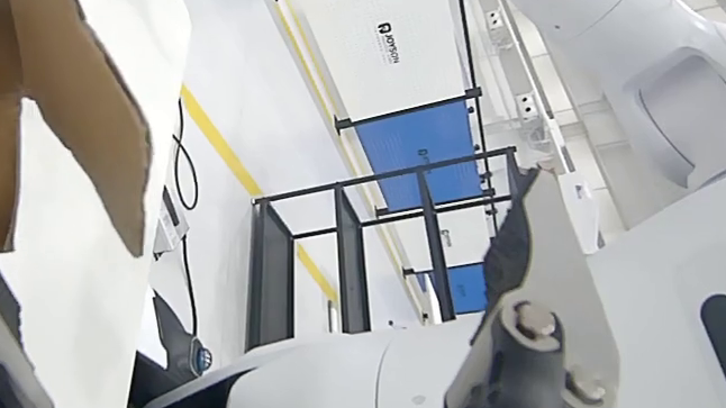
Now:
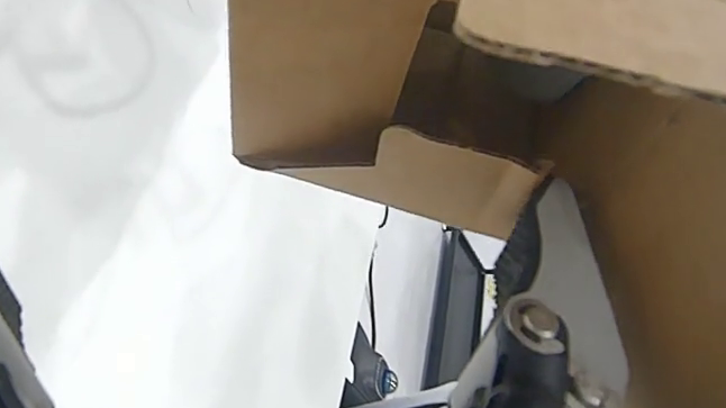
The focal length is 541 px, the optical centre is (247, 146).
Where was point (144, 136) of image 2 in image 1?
out of view
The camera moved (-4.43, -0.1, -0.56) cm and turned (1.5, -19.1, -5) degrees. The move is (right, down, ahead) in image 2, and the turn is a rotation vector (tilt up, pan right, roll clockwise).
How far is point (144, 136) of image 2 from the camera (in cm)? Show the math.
Same point in image 1: out of view, so can't triangulate
Depth by eye ≈ 29.4 cm
